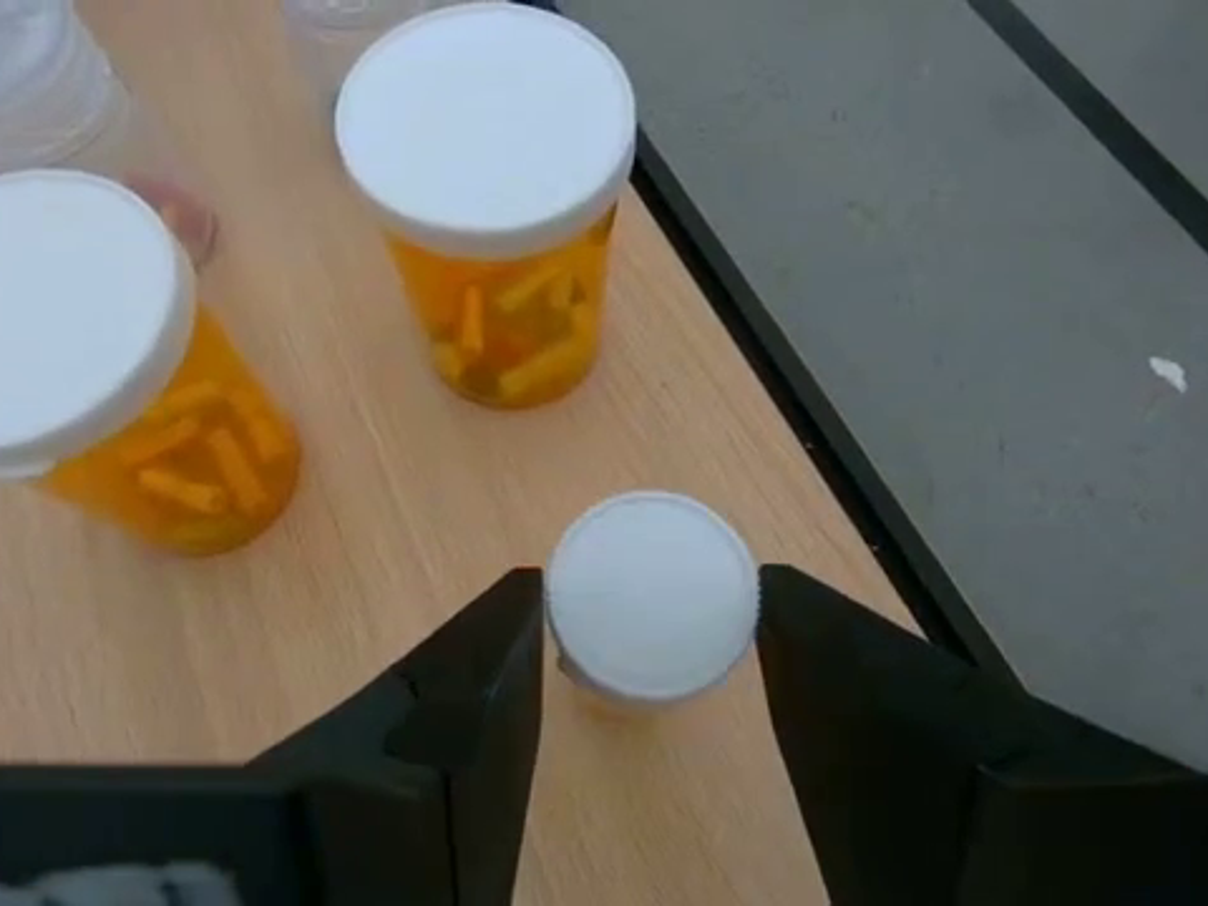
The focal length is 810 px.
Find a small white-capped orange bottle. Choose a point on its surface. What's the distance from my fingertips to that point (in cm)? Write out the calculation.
Where the fingertips would meet: pixel (647, 594), depth ≈ 10.9 cm
Small white-capped orange bottle: pixel (648, 597), depth ≈ 9.5 cm
Ahead = object depth - fingertip depth = 9.5 - 10.9 = -1.4 cm
Right of the fingertips ≈ -0.1 cm
Down from the fingertips ≈ -0.2 cm
Straight-line distance = sqrt(ahead^2 + right^2 + down^2) = sqrt((-1.4)^2 + (-0.1)^2 + (-0.2)^2) = 1.4 cm
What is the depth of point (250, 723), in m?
0.151
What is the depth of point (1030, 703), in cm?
6.7
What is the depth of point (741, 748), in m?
0.148
